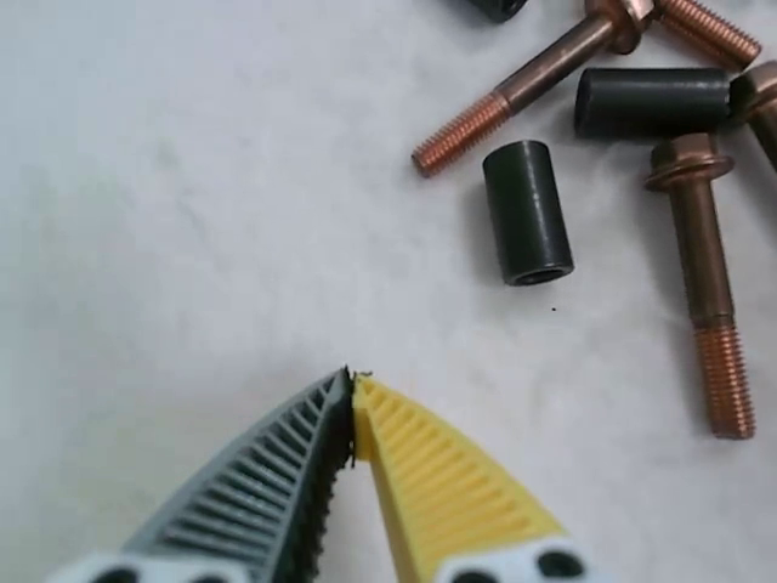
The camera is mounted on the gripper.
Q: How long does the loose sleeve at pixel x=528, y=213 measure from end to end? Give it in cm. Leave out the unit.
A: 3.7
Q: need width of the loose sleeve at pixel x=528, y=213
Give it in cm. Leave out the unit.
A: 1.8
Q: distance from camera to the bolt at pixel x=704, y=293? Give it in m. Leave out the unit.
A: 0.137
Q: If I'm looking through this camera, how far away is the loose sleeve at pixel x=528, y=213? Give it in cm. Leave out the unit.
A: 14.0
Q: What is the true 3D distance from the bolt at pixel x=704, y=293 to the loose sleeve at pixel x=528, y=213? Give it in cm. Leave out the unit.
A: 4.7
